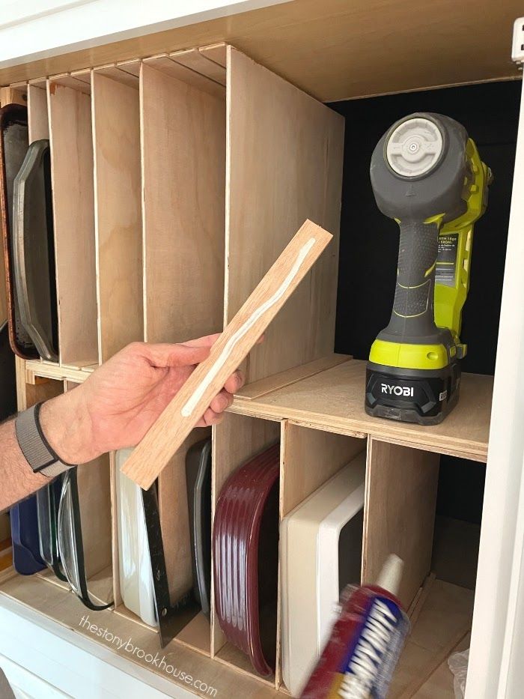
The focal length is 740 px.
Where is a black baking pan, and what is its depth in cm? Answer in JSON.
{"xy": [36, 250], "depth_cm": 85.8}
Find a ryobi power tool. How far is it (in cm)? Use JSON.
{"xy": [426, 264], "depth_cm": 64.6}
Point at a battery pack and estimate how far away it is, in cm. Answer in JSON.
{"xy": [412, 392], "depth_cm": 65.3}
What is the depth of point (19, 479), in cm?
77.5
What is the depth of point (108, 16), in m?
0.661
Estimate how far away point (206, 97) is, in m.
0.839
